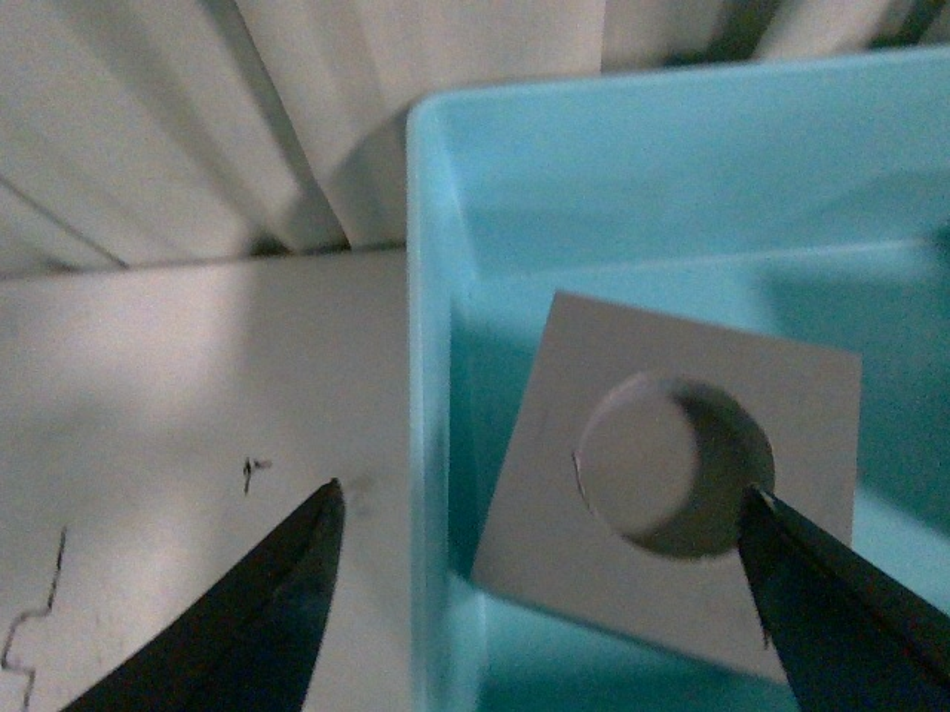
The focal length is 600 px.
<question>Hey, is the box located at [763, 199] within 9.6 cm of your fingertips right now?
[A] No
[B] Yes</question>
<answer>[A]</answer>
